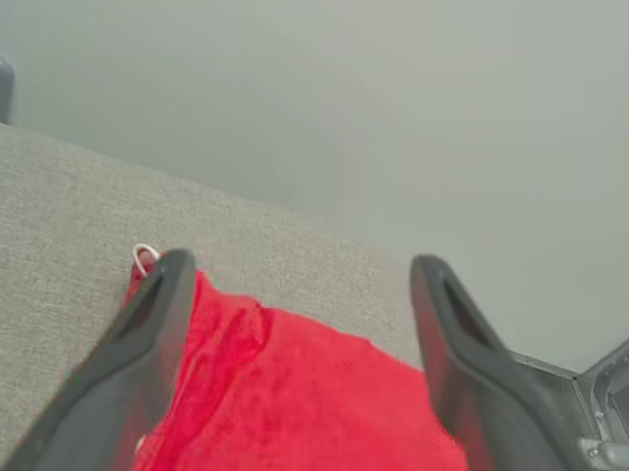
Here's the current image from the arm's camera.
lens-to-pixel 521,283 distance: 79.2 centimetres.
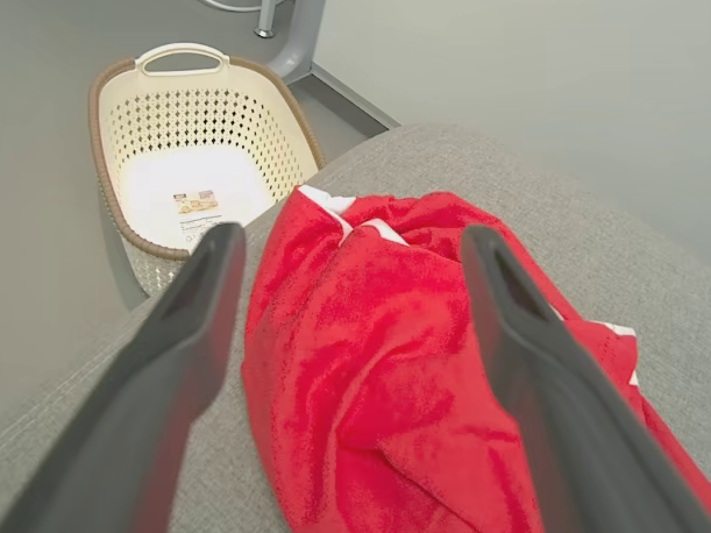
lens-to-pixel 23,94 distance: 85.5 centimetres.
